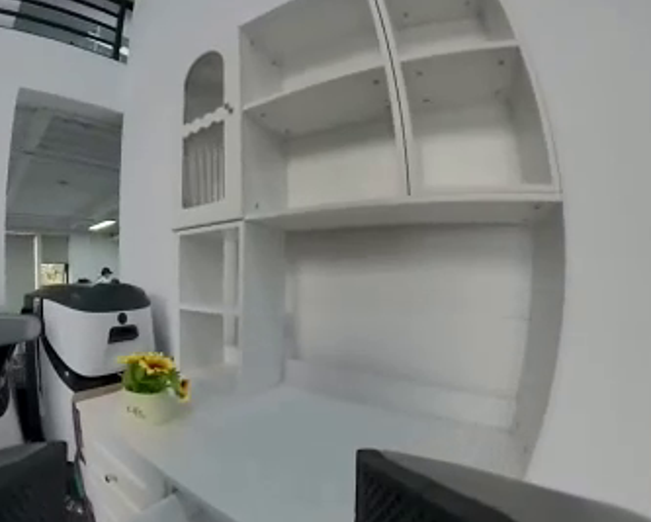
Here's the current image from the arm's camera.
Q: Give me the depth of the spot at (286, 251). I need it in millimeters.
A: 1053 mm
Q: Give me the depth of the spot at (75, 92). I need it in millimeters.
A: 1418 mm
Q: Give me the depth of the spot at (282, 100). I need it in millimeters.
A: 770 mm
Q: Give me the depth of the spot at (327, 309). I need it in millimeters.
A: 974 mm
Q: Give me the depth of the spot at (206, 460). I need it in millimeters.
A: 435 mm
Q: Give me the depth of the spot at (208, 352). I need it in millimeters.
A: 973 mm
